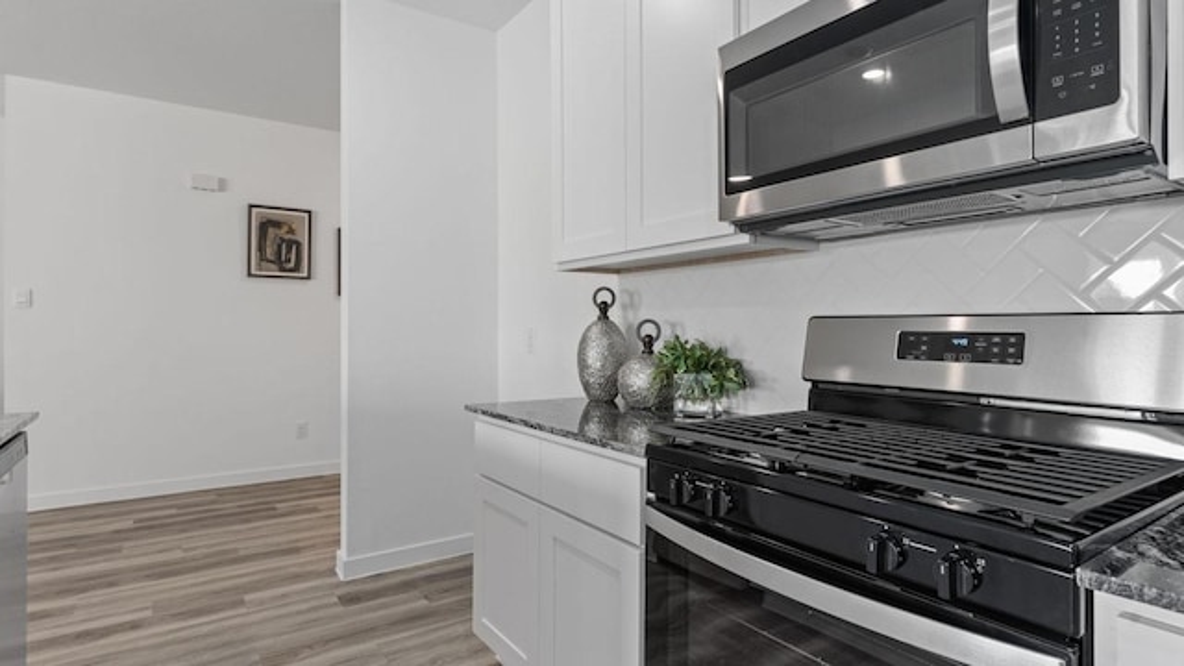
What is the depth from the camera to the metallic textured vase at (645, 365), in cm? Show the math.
Edges: (640, 320), (654, 410)
Physical span parallel to the image plane ≈ 28.0 cm
Span in pixels = √((654 − 640)² + (410 − 320)²) = 91 px
Focal length ≈ 640 px
Distance from the camera = focal length × physical span / span in pixels = 640 × 28.0 / 91 = 196.9 cm
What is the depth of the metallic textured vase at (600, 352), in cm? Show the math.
Edges: (615, 293), (585, 396)
Physical span parallel to the image plane ≈ 36.5 cm
Span in pixels = √((615 − 585)² + (396 − 293)²) = 107 px
Distance from the camera = focal length × physical span / span in pixels = 640 × 36.5 / 107 = 218.3 cm
